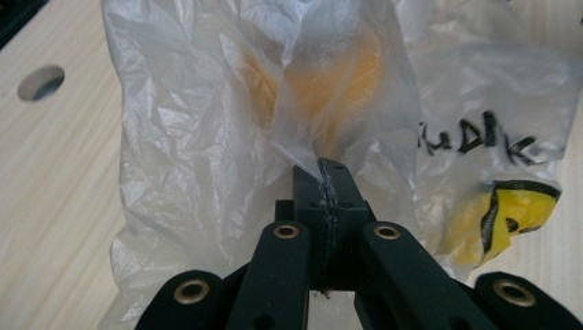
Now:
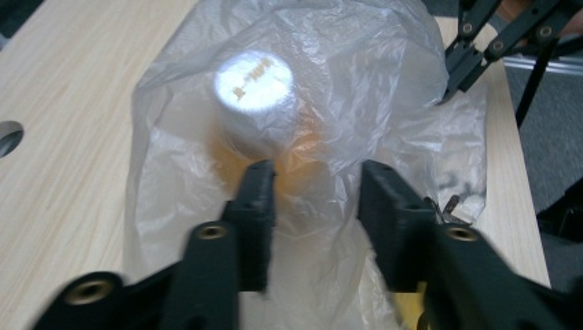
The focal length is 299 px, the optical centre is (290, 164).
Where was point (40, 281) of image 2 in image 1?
[65, 220]
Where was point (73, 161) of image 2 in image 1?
[107, 108]
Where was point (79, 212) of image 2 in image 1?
[107, 157]
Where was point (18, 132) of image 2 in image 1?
[60, 79]
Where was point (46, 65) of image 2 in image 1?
[90, 14]
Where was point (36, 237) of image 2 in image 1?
[66, 177]
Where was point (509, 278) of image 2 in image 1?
on the gripper
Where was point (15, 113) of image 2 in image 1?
[59, 59]
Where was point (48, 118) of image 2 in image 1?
[88, 65]
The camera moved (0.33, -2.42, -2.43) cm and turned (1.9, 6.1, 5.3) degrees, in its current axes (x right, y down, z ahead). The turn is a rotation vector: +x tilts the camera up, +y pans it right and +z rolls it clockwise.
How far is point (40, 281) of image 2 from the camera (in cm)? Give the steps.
In image 1: (65, 220)
Lens distortion: small
Corrected for the turn = (65, 220) rotated by (-1.9, -6.1, -5.3) degrees = (16, 260)
Disparity in x = 16 - 40 = -24 px
Pixels from centre = 16 - 290 = -274 px
Depth = (focal length * move right - pixels from centre * move ahead) / disparity = (299 * 0.33 - (-274) * (-2.43)) / (-24) = (98.67 - 665.82) / (-24) = -567.15 / (-24) = 23.6 cm
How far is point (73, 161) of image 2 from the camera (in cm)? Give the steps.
In image 1: (107, 108)
Lens distortion: small
Corrected for the turn = (107, 108) rotated by (-1.9, -6.1, -5.3) degrees = (57, 134)
Disparity in y = 134 - 161 = -27 px
Pixels from centre = 134 - 164 = -30 px
Depth = (focal length * move down - pixels from centre * move ahead) / disparity = (299 * (-2.42) - (-30) * (-2.43)) / (-27) = (-723.58 - 72.9) / (-27) = -796.48 / (-27) = 29.5 cm
